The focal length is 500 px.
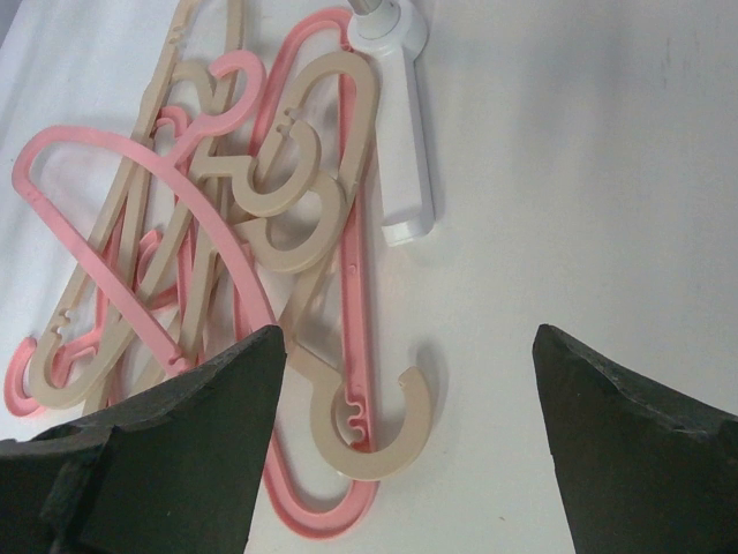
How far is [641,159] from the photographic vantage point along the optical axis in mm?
278

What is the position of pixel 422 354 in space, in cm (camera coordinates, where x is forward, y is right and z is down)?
(30.3, 3.3, 4.8)

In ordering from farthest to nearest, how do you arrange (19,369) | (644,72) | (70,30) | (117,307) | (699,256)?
(70,30) > (19,369) > (117,307) > (644,72) > (699,256)

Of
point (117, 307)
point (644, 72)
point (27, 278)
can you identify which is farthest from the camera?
point (27, 278)

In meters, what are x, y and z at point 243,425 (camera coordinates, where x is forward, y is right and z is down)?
(0.115, -0.028, 0.033)

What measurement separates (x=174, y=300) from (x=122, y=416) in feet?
1.095

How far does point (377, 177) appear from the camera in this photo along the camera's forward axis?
35.2 centimetres

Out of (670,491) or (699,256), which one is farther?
(699,256)

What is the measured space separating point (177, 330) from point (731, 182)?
37.5 centimetres

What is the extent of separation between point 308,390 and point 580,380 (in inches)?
9.70

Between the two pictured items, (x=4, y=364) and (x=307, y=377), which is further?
(x=4, y=364)

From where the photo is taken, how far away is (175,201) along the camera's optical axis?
43.0 cm

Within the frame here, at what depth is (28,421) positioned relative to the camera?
17.40 inches

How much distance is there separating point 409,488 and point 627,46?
0.998ft

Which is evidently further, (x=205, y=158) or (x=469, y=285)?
(x=205, y=158)

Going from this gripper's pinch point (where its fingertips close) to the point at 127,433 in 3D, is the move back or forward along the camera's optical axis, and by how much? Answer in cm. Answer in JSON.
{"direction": "back", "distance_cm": 7.4}

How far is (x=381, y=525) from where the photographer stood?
28.3cm

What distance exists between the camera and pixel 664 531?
70 millimetres

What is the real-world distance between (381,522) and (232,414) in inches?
8.28

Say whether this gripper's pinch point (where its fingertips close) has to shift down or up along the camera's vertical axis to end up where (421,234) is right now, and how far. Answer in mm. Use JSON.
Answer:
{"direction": "up", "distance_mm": 44}

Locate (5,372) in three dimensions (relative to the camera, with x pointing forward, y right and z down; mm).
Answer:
(478, -328, 86)

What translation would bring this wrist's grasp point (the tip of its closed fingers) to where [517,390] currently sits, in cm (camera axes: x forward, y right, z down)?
(12.3, 7.1, 4.7)

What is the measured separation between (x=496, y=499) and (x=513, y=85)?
0.261 m

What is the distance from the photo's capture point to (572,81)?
1.026ft

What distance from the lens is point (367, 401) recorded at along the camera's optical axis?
303 millimetres

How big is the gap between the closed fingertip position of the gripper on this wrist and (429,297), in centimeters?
16.5

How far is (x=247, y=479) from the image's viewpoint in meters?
0.118
